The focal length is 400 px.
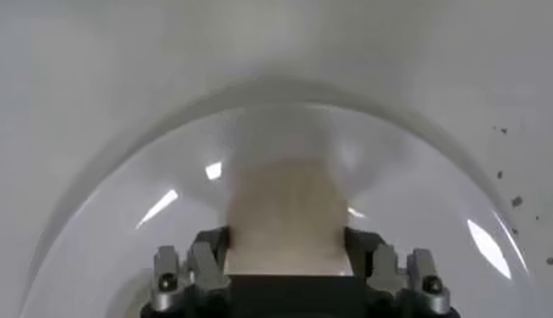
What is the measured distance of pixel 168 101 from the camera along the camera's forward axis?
10.20 inches

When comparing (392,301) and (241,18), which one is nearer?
(392,301)

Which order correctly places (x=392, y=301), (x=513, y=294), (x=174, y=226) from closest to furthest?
(x=392, y=301)
(x=174, y=226)
(x=513, y=294)

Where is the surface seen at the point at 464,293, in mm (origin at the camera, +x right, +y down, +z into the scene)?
(120, 85, 260)

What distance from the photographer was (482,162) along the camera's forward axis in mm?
279

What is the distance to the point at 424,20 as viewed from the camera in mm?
281

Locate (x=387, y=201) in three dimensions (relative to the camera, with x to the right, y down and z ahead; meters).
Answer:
(0.070, 0.027, 0.255)

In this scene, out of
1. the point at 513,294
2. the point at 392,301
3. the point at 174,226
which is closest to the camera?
the point at 392,301

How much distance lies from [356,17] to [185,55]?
121mm

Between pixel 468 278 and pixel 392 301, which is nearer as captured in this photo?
pixel 392 301

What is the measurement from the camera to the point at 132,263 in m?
0.239

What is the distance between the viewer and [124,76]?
10.12 inches

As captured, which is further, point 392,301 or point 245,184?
point 245,184

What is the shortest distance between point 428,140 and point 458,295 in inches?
4.00

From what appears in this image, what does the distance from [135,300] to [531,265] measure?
10.34 inches

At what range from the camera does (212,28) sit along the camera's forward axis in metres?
0.265

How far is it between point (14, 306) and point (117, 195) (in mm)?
97

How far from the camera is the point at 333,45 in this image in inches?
10.75

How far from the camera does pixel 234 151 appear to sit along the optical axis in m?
0.239

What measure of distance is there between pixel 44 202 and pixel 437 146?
0.260 metres

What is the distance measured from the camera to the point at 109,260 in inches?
9.23

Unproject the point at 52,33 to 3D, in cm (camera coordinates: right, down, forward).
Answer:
(-14.7, -8.3, 25.4)

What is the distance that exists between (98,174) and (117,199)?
3.2 centimetres
